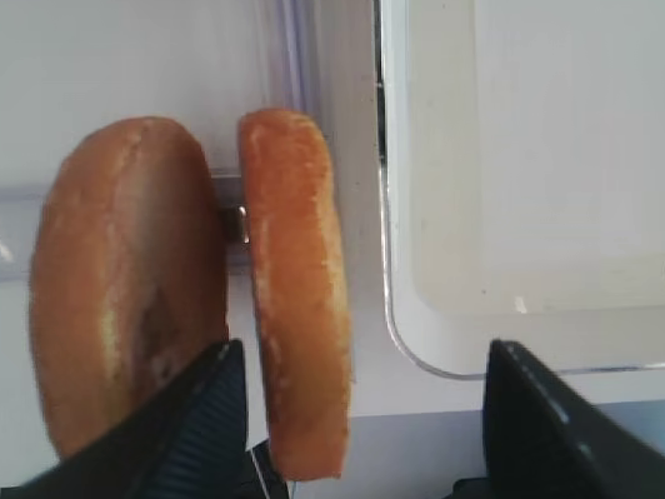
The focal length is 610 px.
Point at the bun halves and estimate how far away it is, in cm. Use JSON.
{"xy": [294, 289], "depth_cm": 11.6}
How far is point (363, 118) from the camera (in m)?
0.20
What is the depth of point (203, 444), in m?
0.09
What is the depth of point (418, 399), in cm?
24.2
